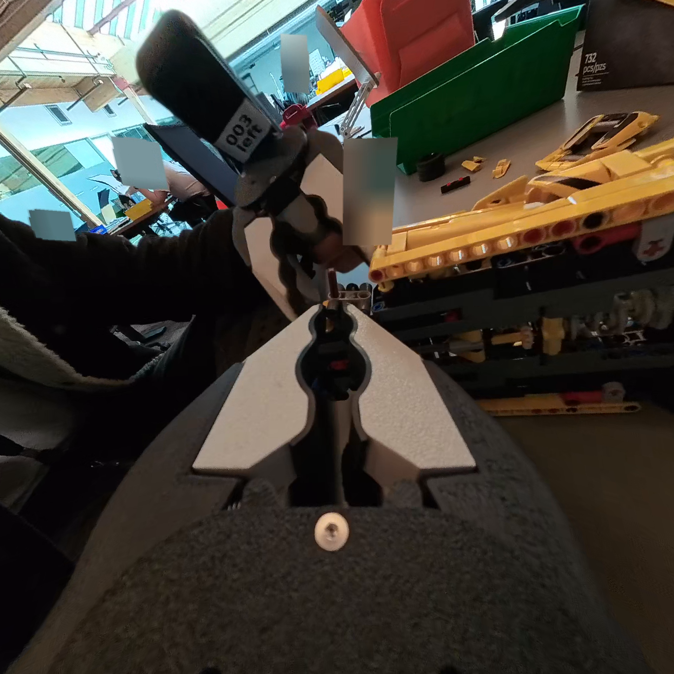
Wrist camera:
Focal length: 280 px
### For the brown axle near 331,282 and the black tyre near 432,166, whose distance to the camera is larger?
The black tyre.

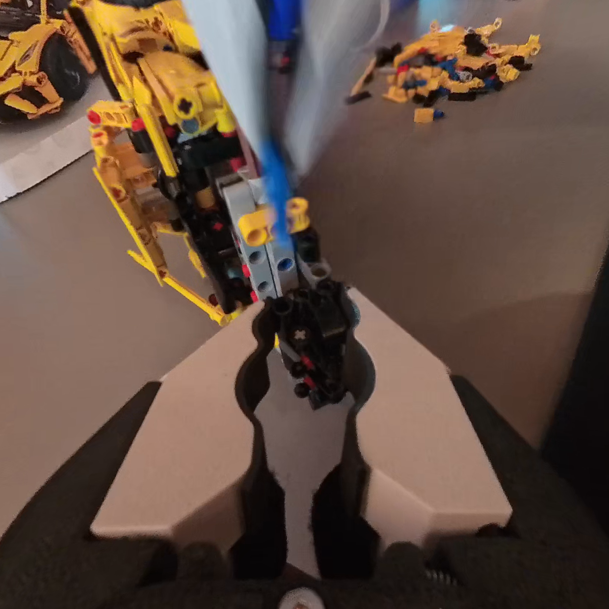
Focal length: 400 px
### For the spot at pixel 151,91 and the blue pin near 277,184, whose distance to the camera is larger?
The spot at pixel 151,91.

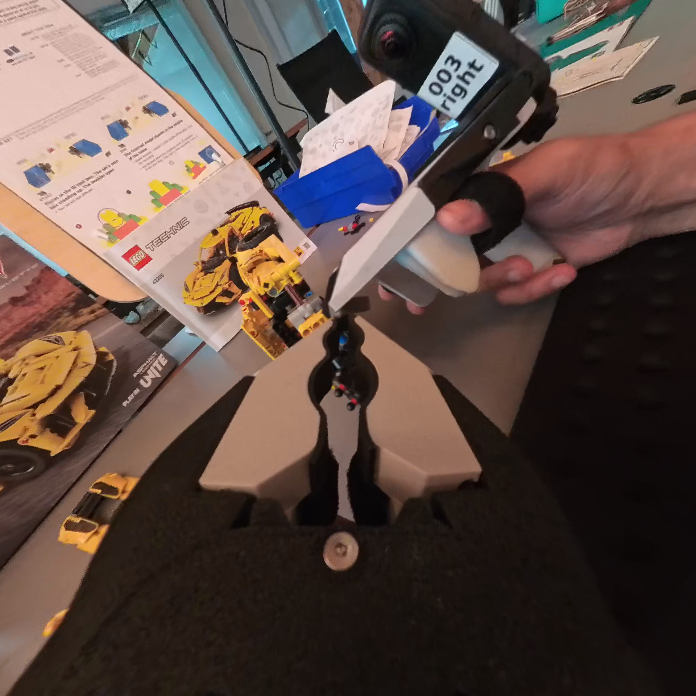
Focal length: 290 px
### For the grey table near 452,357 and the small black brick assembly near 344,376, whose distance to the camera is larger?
The grey table.

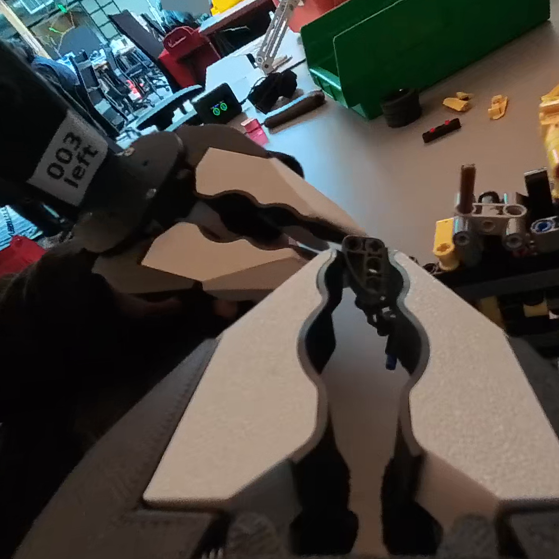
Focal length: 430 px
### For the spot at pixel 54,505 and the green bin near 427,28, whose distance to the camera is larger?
The green bin near 427,28.

